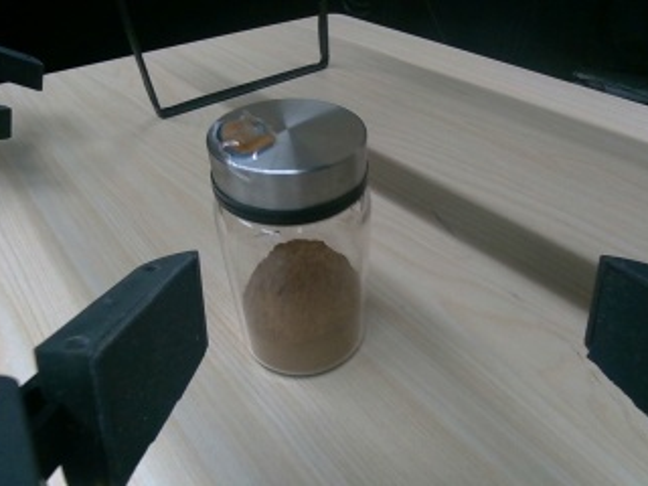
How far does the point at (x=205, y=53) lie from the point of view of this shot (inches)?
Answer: 22.1 in.
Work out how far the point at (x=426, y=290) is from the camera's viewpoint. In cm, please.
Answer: 22.2 cm.
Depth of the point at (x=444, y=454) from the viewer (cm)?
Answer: 15.7 cm.
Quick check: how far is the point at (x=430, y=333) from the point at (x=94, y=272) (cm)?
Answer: 18.4 cm.
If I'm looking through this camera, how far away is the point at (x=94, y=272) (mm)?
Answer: 251 mm.
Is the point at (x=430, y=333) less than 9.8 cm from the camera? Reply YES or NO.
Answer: NO.
